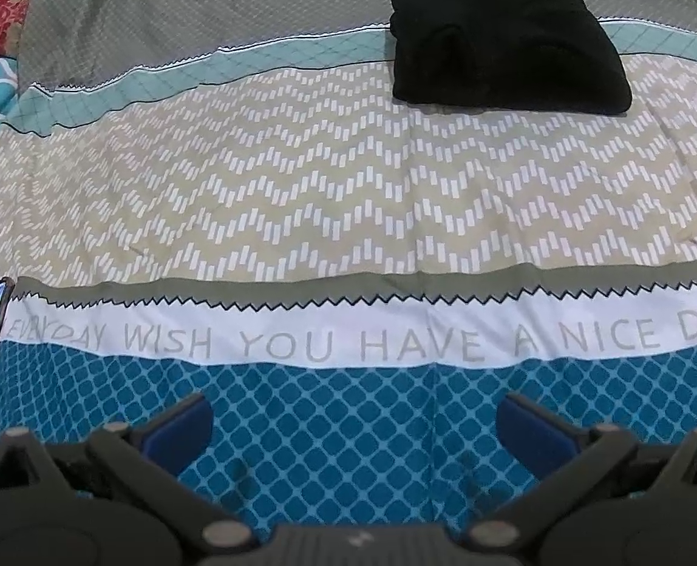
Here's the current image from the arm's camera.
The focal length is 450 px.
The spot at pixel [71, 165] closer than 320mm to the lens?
No.
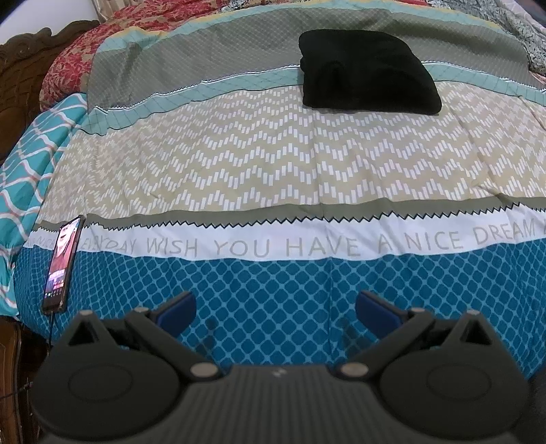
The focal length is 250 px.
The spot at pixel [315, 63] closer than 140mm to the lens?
No.
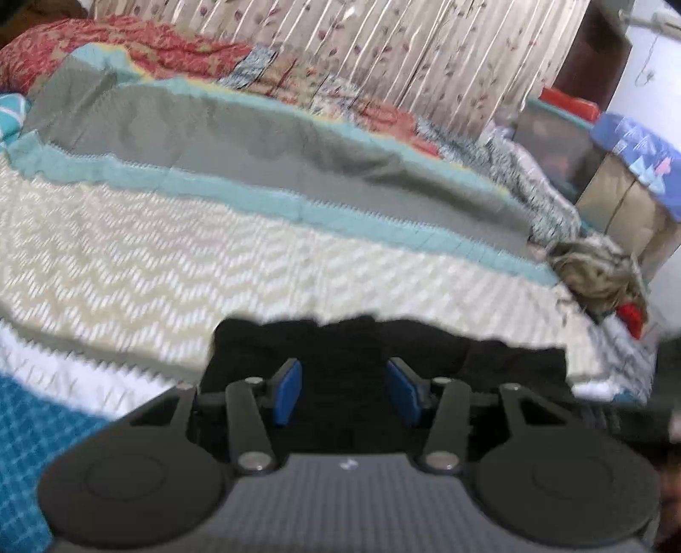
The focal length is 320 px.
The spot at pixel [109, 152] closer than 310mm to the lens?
No.
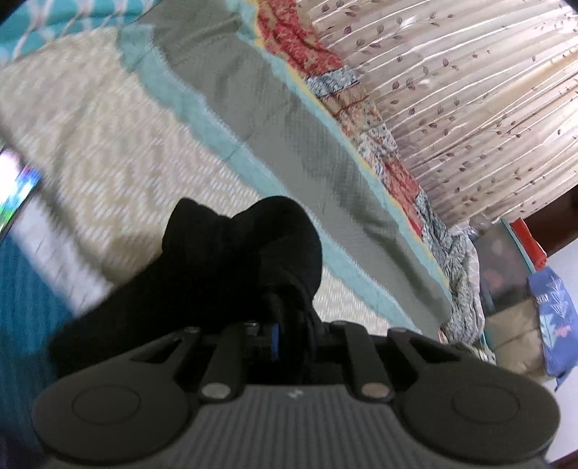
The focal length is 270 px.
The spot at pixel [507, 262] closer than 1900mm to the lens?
Yes.
